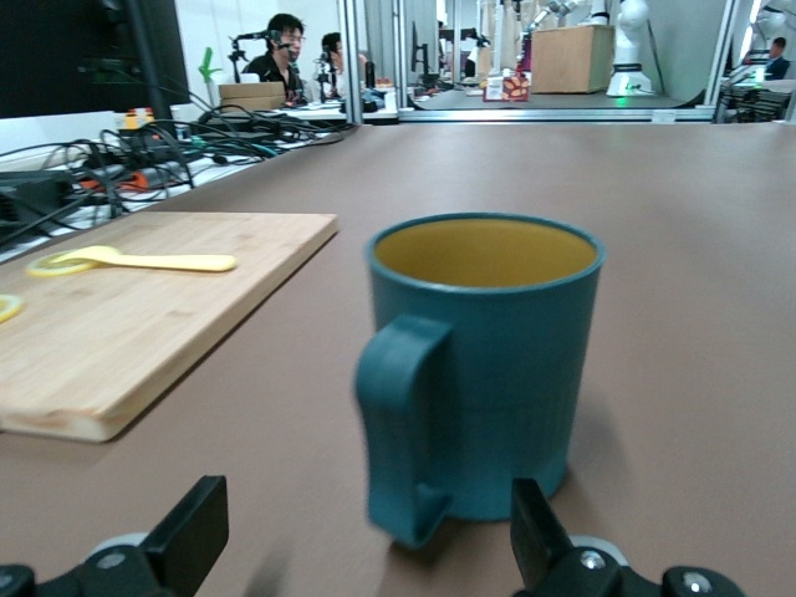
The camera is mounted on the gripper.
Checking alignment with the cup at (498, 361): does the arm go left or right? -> The answer is right.
